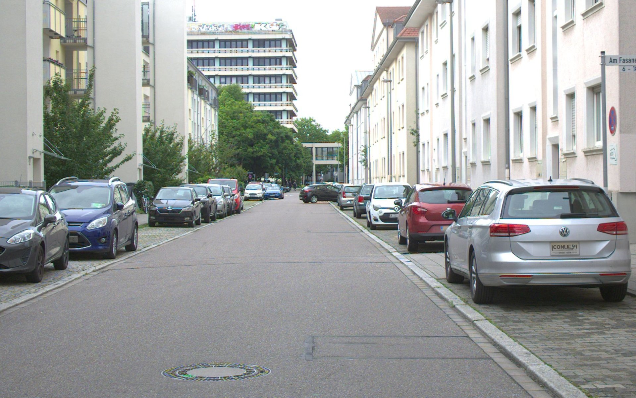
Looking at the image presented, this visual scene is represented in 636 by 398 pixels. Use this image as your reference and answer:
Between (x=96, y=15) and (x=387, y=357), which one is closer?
(x=387, y=357)

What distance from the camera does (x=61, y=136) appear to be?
150 feet

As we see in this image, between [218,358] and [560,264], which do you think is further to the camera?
[560,264]

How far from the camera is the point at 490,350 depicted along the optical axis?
10.0 meters

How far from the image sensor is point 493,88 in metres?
38.2

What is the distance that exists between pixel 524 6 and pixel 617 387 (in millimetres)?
27481

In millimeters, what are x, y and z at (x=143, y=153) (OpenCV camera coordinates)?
(-9241, -2199, 60751)

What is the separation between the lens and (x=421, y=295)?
1477 centimetres

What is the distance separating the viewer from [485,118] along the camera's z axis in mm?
40259

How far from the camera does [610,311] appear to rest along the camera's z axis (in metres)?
12.7

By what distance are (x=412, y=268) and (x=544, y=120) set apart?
14602 mm

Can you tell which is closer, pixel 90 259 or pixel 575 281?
pixel 575 281

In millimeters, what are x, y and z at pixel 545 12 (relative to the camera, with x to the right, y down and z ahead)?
(6510, -5144, 32259)

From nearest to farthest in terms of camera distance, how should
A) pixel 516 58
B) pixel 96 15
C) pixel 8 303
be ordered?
pixel 8 303
pixel 516 58
pixel 96 15

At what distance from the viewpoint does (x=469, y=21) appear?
1750 inches

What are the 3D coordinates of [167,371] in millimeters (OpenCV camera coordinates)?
(-1176, 1384, 8983)

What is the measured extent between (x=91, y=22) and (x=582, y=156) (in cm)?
4500

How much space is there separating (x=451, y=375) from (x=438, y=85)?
52.2m

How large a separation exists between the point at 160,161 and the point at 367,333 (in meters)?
59.4

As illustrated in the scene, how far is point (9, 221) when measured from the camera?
1760 centimetres

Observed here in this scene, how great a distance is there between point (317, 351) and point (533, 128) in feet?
79.9

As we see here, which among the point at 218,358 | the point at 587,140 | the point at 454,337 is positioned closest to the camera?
the point at 218,358

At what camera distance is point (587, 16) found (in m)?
26.2
